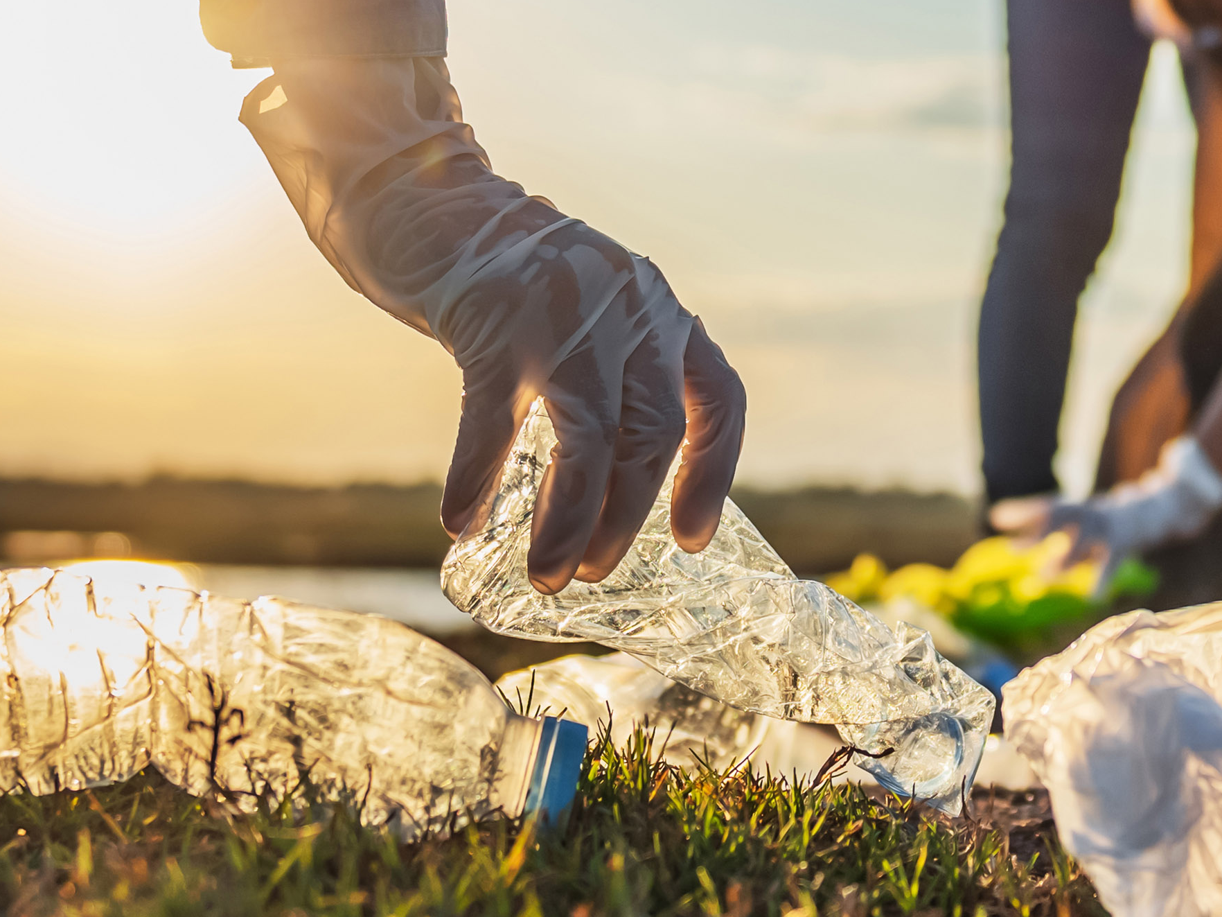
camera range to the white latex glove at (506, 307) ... 0.78 metres.
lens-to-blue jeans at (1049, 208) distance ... 1.87 metres.
